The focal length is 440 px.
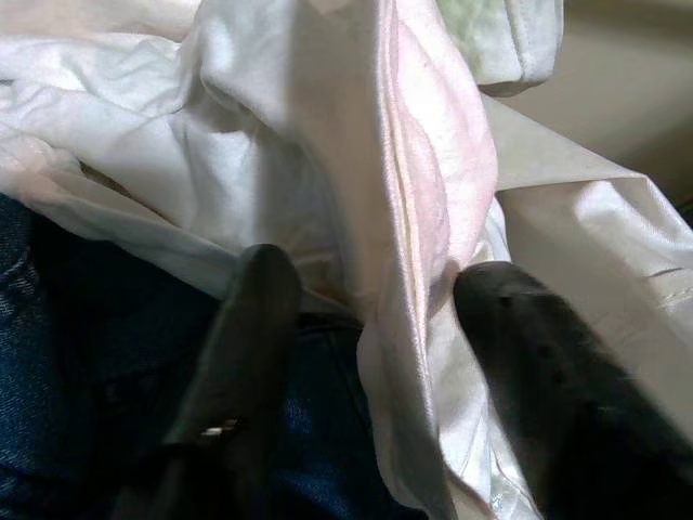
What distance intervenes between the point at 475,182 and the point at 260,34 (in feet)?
0.226

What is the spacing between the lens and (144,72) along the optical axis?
140mm

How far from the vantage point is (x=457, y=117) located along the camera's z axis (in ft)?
0.378

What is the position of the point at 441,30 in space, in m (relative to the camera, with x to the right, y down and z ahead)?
(0.026, -0.061, 0.119)

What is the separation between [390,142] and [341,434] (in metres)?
0.079

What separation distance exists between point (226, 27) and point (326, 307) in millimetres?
80

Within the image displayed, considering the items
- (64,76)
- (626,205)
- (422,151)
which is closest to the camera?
(422,151)

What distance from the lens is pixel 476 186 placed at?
121 millimetres

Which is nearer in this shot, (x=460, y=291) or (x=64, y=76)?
(x=460, y=291)

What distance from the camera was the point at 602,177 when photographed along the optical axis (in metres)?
0.202

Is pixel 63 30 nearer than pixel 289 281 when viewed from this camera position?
No

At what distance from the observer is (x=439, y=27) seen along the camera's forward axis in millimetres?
118

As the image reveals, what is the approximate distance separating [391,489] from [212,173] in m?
0.094

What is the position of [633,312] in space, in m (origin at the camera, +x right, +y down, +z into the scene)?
(0.124, 0.025, 0.188)

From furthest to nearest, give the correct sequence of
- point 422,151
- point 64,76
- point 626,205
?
1. point 626,205
2. point 64,76
3. point 422,151

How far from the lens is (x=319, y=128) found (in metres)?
0.100

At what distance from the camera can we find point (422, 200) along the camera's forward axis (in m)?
0.091

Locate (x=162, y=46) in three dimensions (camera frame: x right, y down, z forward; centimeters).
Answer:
(-6.6, -7.4, 15.6)

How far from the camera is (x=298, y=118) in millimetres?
104

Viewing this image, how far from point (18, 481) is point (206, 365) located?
0.236 feet

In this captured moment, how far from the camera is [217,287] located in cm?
12.8

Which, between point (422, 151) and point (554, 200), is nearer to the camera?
point (422, 151)

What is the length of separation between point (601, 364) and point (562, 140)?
181 millimetres
